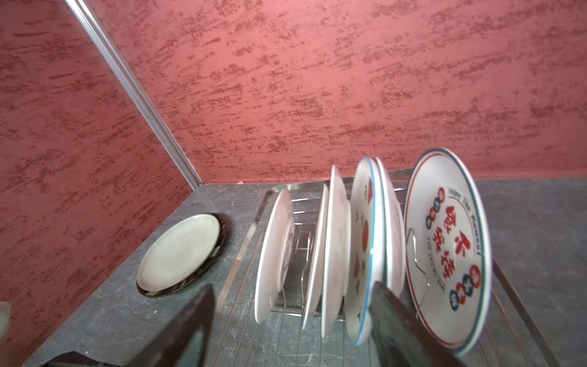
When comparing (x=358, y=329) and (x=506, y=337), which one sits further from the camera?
(x=506, y=337)

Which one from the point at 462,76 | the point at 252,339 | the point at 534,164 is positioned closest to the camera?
the point at 252,339

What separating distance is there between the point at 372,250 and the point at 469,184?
92 millimetres

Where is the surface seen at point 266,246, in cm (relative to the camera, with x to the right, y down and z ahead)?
(-2.6, 7.2, 23.5)

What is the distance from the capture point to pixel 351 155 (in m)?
0.525

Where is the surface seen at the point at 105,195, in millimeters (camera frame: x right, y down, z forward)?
(-539, 47, 602)

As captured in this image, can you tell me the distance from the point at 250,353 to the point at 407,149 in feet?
1.547

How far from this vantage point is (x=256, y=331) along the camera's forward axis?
332 millimetres

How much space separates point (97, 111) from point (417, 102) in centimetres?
82.3

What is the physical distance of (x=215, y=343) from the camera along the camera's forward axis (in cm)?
33.7

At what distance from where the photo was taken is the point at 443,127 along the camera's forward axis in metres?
0.412

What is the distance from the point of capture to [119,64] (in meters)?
0.618

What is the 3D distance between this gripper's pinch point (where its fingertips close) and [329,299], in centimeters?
11.8

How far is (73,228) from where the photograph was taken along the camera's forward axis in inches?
21.28

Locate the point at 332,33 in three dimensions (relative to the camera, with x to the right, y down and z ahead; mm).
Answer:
(79, -252, 383)

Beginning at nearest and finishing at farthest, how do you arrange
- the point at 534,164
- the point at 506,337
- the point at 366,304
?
the point at 366,304 → the point at 506,337 → the point at 534,164

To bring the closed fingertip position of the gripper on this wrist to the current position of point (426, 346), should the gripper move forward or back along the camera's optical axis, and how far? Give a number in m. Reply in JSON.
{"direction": "back", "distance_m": 0.033}

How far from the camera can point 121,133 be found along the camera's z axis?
2.099ft

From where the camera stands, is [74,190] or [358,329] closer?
[358,329]

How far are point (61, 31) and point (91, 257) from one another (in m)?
0.564

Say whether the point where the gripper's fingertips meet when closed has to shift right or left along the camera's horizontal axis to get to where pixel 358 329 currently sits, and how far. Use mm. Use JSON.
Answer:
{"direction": "right", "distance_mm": 64}

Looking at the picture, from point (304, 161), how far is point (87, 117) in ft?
2.011

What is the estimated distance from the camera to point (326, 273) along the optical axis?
18.3cm

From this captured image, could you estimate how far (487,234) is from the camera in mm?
147

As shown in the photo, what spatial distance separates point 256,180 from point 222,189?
0.412 ft

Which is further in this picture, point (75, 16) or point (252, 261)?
point (75, 16)

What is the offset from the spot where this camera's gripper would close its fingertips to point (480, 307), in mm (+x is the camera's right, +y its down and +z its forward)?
(137, 36, 53)
